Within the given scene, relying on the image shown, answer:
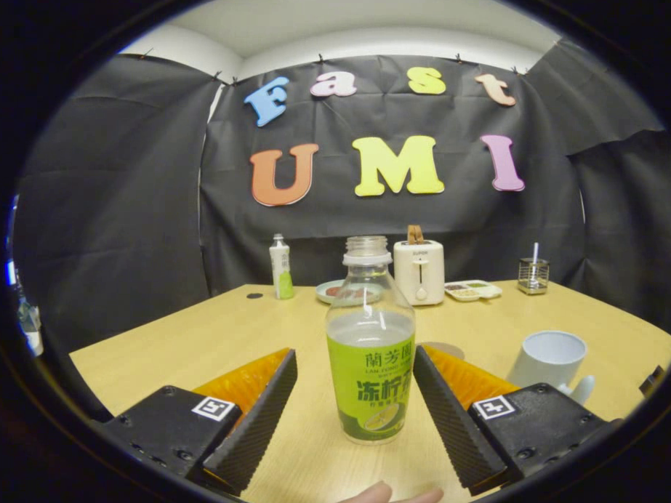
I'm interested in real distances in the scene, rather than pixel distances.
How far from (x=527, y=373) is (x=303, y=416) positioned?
0.223 metres

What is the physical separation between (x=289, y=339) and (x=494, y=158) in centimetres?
100.2

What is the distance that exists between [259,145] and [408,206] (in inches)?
28.65

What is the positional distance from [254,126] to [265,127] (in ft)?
0.250

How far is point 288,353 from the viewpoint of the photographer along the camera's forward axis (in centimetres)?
13.7

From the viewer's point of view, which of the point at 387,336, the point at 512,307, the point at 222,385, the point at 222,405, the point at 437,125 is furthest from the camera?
the point at 437,125

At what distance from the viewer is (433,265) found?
19.38 inches

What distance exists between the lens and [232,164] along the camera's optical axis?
36.35 inches

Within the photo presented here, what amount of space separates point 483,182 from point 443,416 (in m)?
0.921

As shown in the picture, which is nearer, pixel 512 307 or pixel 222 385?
pixel 222 385

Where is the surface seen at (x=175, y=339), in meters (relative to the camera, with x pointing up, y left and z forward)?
(-0.194, 0.323, 0.348)

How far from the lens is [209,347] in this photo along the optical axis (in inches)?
13.36

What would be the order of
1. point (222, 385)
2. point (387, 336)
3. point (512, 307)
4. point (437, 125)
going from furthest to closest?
1. point (437, 125)
2. point (512, 307)
3. point (387, 336)
4. point (222, 385)

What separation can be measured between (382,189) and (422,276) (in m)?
0.467

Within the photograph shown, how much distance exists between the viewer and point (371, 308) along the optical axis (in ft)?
0.430

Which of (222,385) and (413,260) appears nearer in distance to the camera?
(222,385)

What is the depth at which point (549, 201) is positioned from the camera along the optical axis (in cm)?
65.0

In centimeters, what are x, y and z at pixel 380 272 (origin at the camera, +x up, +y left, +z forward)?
(-1.5, -2.8, 14.5)

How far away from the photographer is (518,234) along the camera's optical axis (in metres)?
0.699

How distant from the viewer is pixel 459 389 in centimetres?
8.1

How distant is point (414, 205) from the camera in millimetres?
800

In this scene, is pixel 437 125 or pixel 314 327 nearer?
pixel 314 327

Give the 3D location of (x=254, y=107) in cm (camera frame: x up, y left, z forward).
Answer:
(84.6, 43.7, 92.1)
